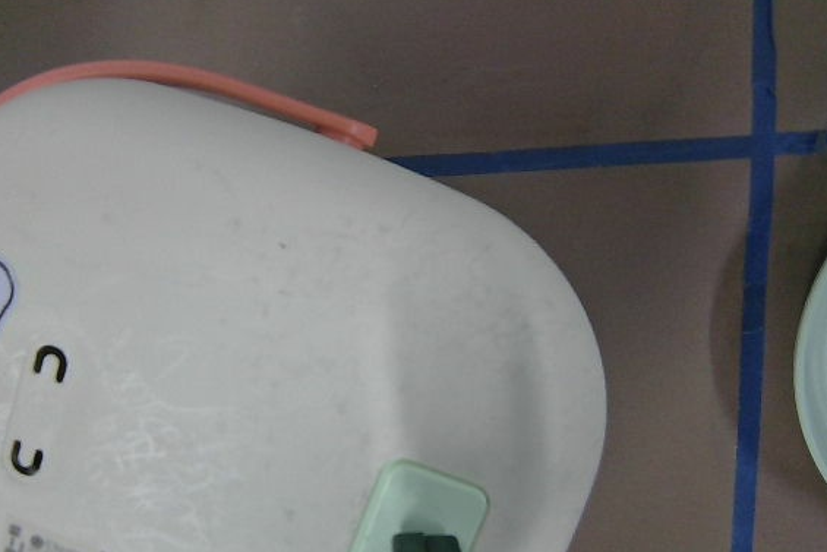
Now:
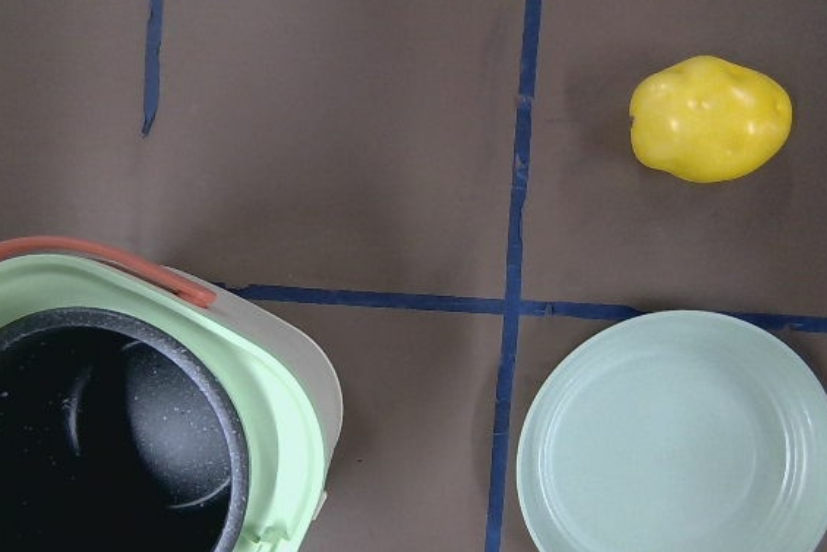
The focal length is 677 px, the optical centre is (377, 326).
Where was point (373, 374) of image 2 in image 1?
[562, 265]
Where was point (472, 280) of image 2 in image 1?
[700, 112]
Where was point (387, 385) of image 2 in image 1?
[582, 280]
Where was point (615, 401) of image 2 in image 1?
out of view
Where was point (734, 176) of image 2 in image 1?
out of view
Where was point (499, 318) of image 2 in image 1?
[745, 164]
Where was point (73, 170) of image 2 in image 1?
[119, 29]
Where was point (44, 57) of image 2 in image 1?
out of view
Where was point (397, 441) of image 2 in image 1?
[602, 356]
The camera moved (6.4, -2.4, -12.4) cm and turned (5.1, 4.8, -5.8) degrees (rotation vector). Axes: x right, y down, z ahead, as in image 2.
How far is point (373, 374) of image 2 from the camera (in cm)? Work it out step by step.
Same point in image 1: (562, 265)
Lens distortion: small
With the camera's turn undone = (562, 265) rotated by (-5.1, -4.8, 5.8) degrees = (504, 342)
Shift in x = 504 - 373 = 131 px
Pixels from centre = 504 - 377 = 127 px
Depth = (focal length * move right - pixels from centre * move ahead) / shift = (677 * 6.4 - 127 * (-12.4)) / 131 = (4332.8 - (-1574.8)) / 131 = 5907.6 / 131 = 45.1 cm
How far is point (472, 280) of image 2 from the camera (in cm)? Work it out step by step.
Same point in image 1: (700, 112)
Lens distortion: small
With the camera's turn undone = (700, 112) rotated by (-5.1, -4.8, 5.8) degrees = (643, 212)
Shift in x = 643 - 472 = 171 px
Pixels from centre = 643 - 377 = 266 px
Depth = (focal length * move right - pixels from centre * move ahead) / shift = (677 * 6.4 - 266 * (-12.4)) / 171 = (4332.8 - (-3298.4)) / 171 = 7631.2 / 171 = 44.6 cm
